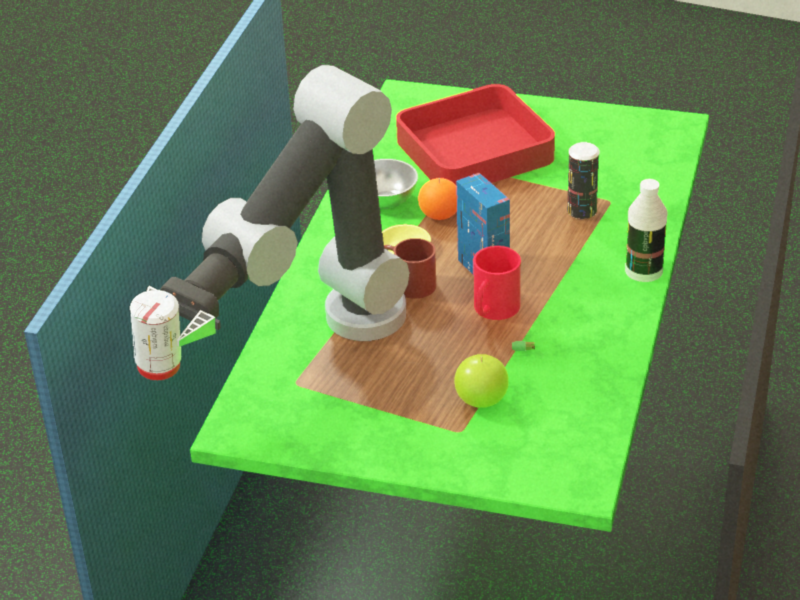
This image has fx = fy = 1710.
- the mug at x=497, y=282 z-depth: 2.78 m
- the bottle at x=646, y=234 camera depth: 2.84 m
- farther from viewpoint the surface at x=150, y=306 vs the can at x=583, y=181: The can at x=583, y=181
- the surface at x=650, y=426 or the surface at x=402, y=186 nearer camera: The surface at x=402, y=186
- the bin at x=476, y=135 camera depth: 3.27 m
- estimated depth of the surface at x=370, y=290: 2.73 m
- the surface at x=676, y=289 depth: 4.03 m
- the surface at x=301, y=363 camera depth: 2.76 m
